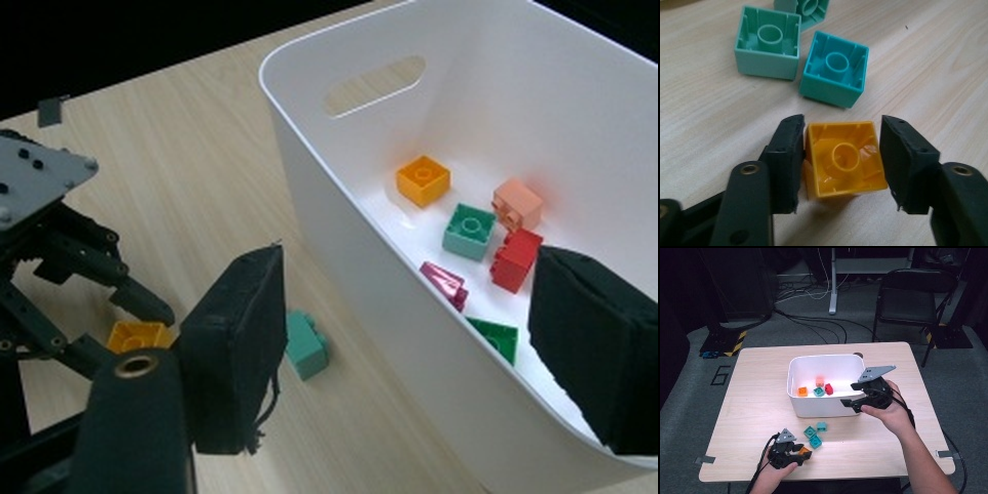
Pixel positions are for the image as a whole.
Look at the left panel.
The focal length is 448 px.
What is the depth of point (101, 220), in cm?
36.8
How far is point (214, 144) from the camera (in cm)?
42.1
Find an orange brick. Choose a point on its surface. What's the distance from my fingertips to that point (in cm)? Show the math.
Where the fingertips would meet: pixel (403, 280), depth ≈ 11.2 cm
Orange brick: pixel (424, 179), depth ≈ 35.5 cm
Ahead = object depth - fingertip depth = 35.5 - 11.2 = 24.3 cm
Right of the fingertips ≈ 3.6 cm
Down from the fingertips ≈ -6.2 cm
Straight-line distance = sqrt(ahead^2 + right^2 + down^2) = sqrt(24.3^2 + 3.6^2 + (-6.2)^2) = 25.3 cm
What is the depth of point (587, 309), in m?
0.08
